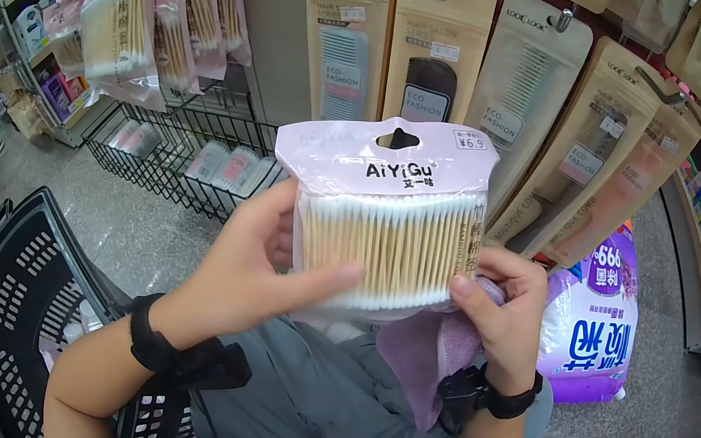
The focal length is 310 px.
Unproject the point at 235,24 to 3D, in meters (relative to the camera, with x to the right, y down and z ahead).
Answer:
(-0.112, -0.191, 0.239)

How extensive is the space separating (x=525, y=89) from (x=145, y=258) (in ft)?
2.89

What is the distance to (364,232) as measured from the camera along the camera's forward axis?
0.17 meters

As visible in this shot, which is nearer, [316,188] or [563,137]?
[316,188]

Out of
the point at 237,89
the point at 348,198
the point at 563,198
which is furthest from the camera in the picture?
the point at 237,89

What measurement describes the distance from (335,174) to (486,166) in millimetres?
99

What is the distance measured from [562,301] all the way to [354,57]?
1.862 feet

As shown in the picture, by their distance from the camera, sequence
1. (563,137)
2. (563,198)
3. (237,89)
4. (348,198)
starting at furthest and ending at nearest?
(237,89)
(563,198)
(563,137)
(348,198)

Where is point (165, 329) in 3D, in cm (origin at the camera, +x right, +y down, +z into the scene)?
(-11.6, 7.0, 15.6)

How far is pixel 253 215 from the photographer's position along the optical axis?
0.558ft

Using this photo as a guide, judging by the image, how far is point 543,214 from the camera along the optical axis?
27.6 cm

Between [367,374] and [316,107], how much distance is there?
1.380ft

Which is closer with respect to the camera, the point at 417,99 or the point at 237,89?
the point at 417,99

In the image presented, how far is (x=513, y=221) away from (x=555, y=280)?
323 millimetres

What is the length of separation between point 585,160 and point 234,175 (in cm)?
42.9

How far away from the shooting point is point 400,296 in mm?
190

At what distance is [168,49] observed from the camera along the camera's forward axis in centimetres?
19.2

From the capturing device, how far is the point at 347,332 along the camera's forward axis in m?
0.54

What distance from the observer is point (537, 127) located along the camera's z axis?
0.676 feet

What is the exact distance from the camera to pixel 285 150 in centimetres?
17.5

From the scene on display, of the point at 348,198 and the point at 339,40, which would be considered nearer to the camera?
the point at 348,198

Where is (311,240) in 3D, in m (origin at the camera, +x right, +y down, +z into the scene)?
(-0.023, 0.013, 0.180)

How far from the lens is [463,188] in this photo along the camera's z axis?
0.581ft
